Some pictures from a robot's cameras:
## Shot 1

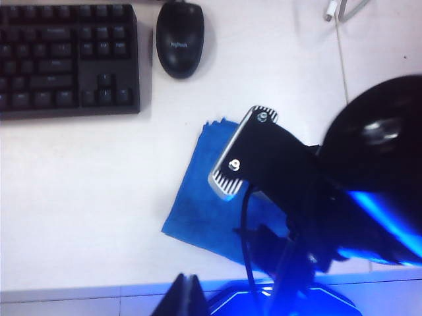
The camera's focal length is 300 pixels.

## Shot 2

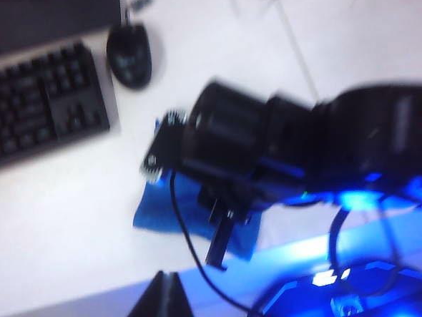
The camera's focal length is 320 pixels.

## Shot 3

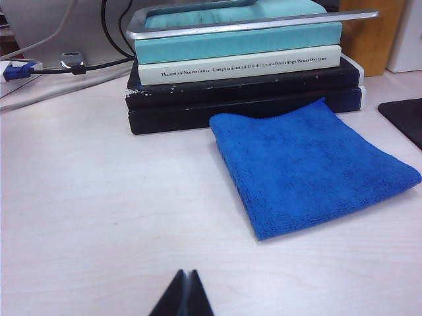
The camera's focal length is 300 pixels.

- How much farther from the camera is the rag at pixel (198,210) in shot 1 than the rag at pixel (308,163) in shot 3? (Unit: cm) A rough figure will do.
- 6 cm
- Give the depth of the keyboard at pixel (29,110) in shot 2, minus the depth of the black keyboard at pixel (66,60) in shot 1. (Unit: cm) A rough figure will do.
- 9 cm
